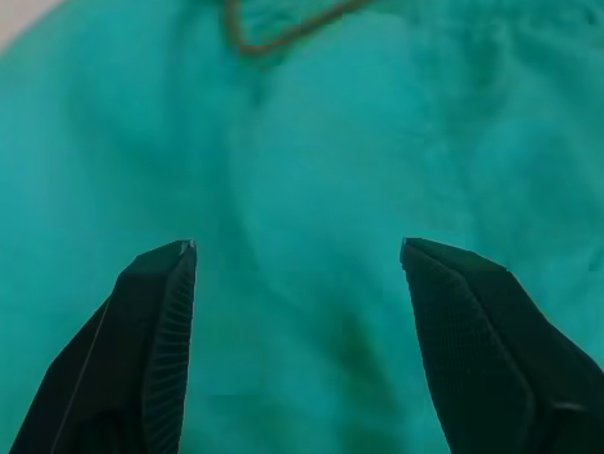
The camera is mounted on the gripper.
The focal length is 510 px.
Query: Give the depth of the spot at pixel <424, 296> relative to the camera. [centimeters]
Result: Roughly 9.5 centimeters from the viewpoint.
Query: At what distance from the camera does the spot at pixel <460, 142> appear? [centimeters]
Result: Around 15.7 centimeters.
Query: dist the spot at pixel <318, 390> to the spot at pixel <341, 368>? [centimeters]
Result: Around 0.8 centimeters.
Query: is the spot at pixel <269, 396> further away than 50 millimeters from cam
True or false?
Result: True.
